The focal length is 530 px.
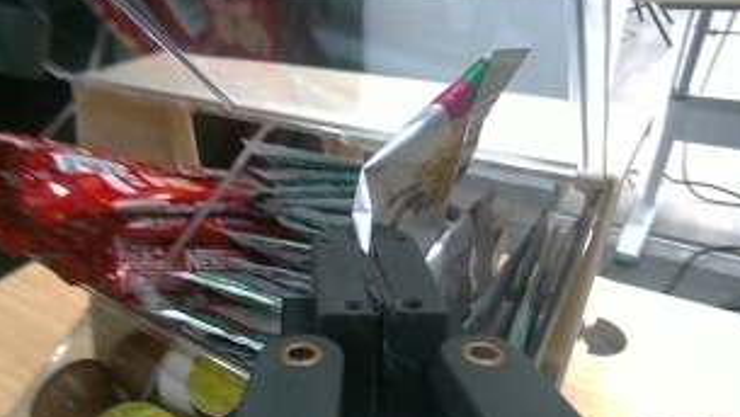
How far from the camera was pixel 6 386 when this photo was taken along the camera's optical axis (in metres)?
0.400

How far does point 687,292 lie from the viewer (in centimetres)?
155.5

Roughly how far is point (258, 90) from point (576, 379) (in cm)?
33.1

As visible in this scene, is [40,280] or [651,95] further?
[651,95]

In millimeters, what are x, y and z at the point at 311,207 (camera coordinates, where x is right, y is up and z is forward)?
(-24, 0, 211)

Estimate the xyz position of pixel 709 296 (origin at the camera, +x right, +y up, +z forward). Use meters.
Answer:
(0.930, -0.248, 1.542)

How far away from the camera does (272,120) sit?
0.213 meters

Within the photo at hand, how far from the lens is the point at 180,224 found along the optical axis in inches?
7.64

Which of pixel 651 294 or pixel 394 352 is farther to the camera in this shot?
pixel 651 294

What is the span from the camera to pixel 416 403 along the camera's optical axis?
0.262 ft

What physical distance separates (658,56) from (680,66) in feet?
5.853

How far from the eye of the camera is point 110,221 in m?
0.176

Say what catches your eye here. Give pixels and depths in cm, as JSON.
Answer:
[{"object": "white sachet", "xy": [433, 158], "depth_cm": 11.7}]

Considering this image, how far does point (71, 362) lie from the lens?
0.300m

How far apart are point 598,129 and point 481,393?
81 mm

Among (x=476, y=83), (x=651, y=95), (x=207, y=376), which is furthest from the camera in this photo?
(x=651, y=95)

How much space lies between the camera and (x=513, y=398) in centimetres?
6.2

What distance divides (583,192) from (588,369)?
313 mm
